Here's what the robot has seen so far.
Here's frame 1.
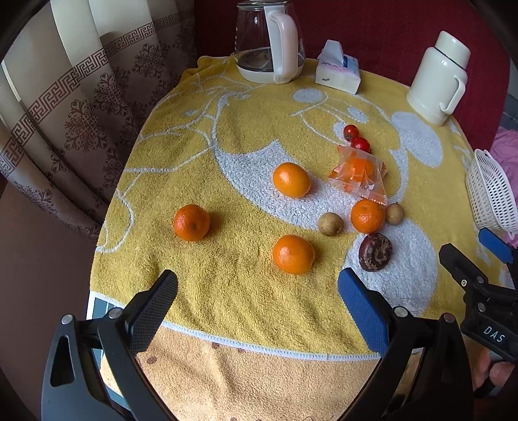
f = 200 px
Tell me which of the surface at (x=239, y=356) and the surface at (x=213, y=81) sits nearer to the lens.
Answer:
That's the surface at (x=239, y=356).
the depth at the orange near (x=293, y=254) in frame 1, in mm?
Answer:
Maybe 176 millimeters.
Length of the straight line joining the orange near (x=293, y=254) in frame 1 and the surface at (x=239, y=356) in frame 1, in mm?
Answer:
Estimated: 118 millimeters.
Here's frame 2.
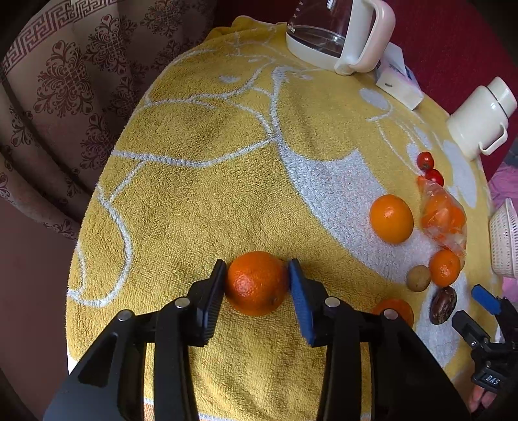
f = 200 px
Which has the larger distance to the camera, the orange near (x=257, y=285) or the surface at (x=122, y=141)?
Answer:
Farther: the surface at (x=122, y=141)
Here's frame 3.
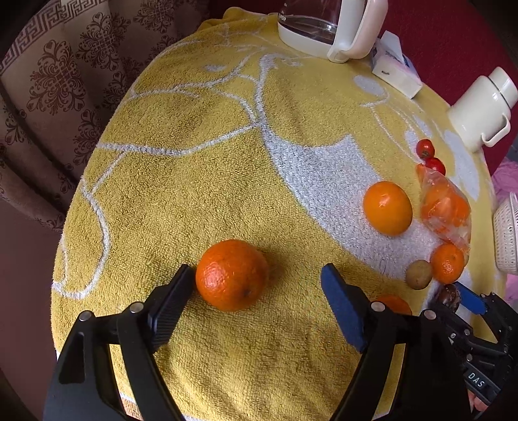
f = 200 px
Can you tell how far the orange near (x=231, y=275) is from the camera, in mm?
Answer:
Somewhere near 90 millimeters.
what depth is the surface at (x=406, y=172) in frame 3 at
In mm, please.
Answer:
167 millimeters from the camera.
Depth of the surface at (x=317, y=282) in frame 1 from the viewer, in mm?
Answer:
189 millimeters or so.
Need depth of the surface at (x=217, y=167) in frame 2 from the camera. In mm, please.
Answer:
Maybe 156 millimeters.
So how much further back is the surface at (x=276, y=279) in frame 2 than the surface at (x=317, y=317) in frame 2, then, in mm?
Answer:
Around 33 millimeters deeper.
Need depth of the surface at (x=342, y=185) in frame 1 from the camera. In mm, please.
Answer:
202 millimeters.
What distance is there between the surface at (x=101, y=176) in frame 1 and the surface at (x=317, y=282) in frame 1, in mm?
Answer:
~510 millimeters
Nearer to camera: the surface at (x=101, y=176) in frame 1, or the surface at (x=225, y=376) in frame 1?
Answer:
That would be the surface at (x=225, y=376) in frame 1.
